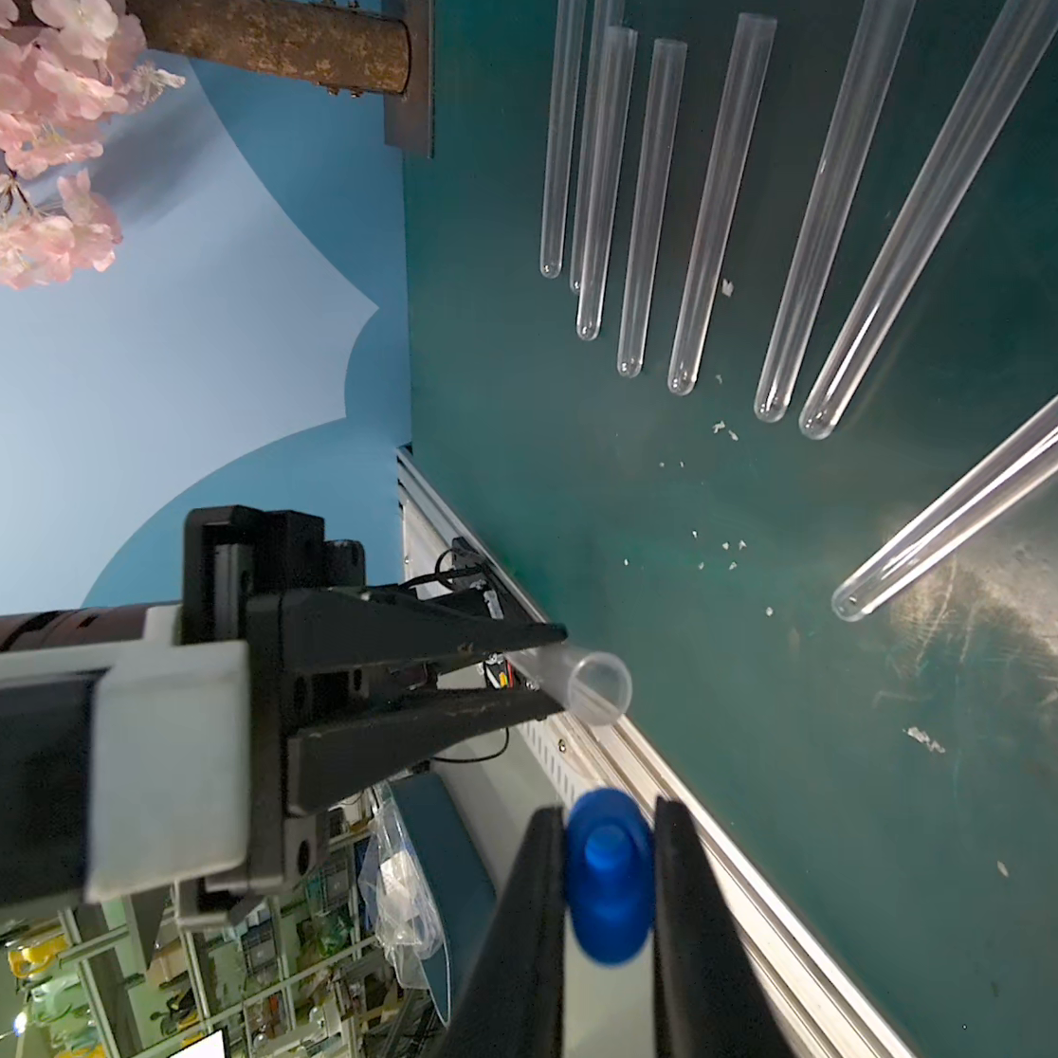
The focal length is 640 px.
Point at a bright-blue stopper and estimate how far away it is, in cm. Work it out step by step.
Location: (610, 874)
Opposite edges: (565, 878), (653, 876)
Size in the image = √((653 − 565)² + (878 − 876)²) = 88 px
Actual size ≈ 1.2 cm
Depth = focal length × actual size / size in the image = 640 × 1.2 / 88 = 8.7 cm
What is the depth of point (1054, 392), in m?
0.187
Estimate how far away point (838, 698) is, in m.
0.267
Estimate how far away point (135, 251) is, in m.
0.584
